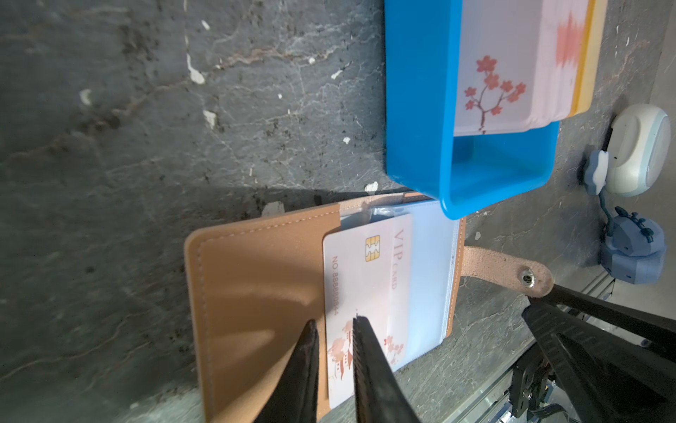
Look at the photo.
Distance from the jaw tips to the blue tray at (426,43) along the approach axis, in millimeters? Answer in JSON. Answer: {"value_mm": 37}
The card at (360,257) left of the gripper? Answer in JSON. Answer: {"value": false}
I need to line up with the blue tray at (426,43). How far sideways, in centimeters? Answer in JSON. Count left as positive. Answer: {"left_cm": -3}
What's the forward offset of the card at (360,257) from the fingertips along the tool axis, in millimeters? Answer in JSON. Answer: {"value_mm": 25}
